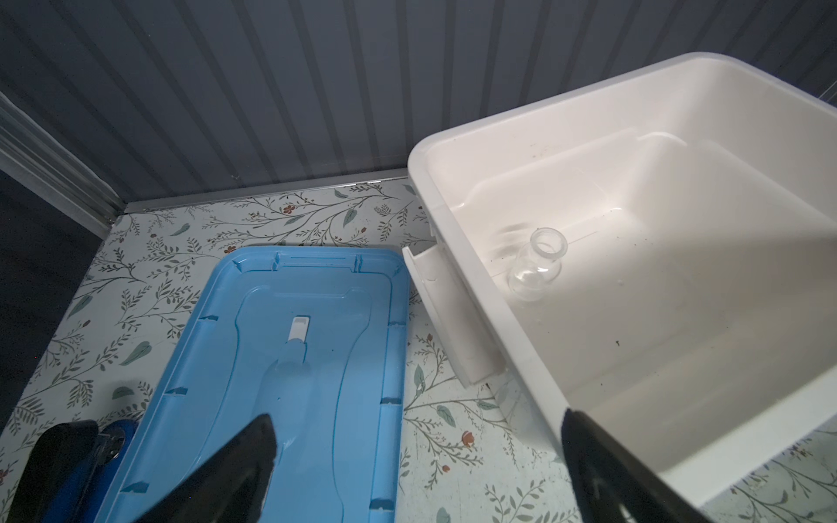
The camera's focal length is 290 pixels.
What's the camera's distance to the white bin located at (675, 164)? It's 0.320 m away.
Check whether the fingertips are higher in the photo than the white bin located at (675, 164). No.
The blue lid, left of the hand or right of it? My answer: left.
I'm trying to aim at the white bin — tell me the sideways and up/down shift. 0.284 m to the right and 0.033 m up, roughly.
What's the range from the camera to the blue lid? I'd estimate 0.320 m.
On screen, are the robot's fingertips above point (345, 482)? Yes.
